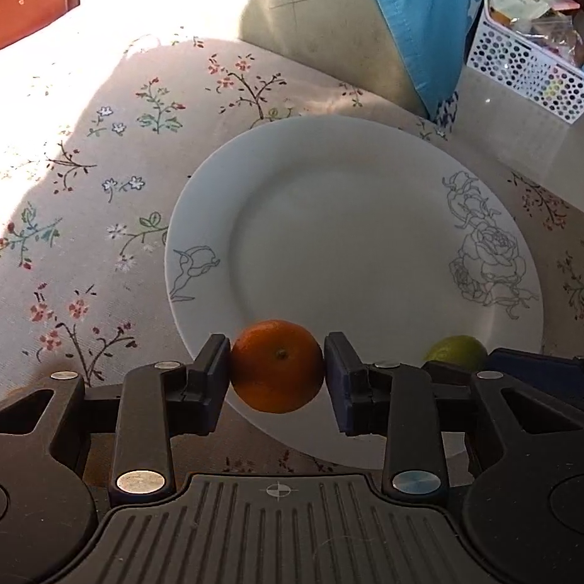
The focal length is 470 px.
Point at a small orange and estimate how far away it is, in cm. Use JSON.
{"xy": [277, 363], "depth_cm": 13.4}
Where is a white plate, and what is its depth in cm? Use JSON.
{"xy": [326, 224], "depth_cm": 25.0}
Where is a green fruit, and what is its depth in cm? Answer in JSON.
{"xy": [459, 346], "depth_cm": 18.9}
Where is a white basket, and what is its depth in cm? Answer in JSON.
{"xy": [536, 74], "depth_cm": 100.9}
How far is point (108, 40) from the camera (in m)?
0.319
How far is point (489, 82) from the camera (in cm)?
110.5
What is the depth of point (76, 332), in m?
0.194
